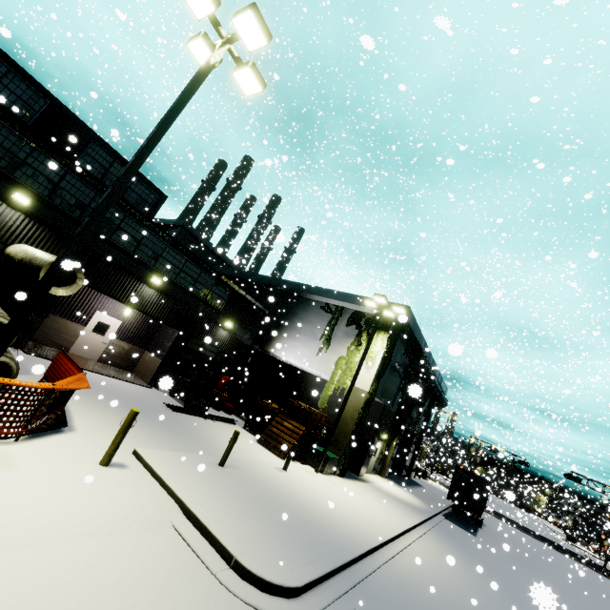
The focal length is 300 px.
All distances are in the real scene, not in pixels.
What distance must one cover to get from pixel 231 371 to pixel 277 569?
16.8 m

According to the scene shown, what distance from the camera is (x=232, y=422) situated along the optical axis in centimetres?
1770

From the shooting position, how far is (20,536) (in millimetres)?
4324

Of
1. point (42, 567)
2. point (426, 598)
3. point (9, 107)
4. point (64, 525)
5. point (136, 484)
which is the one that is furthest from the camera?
point (9, 107)

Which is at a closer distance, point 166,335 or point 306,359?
point 166,335

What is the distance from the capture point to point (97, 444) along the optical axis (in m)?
7.87

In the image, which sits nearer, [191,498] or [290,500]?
[191,498]

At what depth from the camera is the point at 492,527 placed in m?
28.6

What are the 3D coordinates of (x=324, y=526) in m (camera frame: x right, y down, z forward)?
(0.59, 6.71, 9.23)

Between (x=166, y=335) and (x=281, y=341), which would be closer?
(x=166, y=335)

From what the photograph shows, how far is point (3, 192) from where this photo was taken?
447 inches

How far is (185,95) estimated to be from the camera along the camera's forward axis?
6.68 meters

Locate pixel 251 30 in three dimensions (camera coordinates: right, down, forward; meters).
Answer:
(-1.17, -5.99, 6.64)

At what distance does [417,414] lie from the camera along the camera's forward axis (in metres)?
31.7

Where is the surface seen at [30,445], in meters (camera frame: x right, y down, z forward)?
(-5.80, 2.97, 6.43)

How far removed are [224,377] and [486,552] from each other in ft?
61.1

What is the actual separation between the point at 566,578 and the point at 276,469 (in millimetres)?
24695

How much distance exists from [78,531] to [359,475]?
18397 mm

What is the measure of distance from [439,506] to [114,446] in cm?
2554

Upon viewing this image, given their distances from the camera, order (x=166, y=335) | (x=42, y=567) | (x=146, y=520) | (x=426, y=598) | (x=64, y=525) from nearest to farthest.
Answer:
1. (x=42, y=567)
2. (x=64, y=525)
3. (x=146, y=520)
4. (x=426, y=598)
5. (x=166, y=335)

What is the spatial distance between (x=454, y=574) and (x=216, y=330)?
1679 centimetres

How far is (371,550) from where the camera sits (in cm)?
933

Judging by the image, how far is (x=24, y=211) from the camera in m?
11.9
